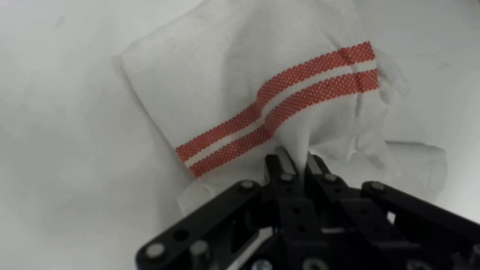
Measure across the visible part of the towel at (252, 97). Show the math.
Real span ≈ 17.2 cm
Edges: (148, 113), (401, 75)
Span in the image = √((401 - 148)² + (113 - 75)²) = 256 px
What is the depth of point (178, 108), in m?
0.178
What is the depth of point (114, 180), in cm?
18.4
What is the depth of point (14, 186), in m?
0.176
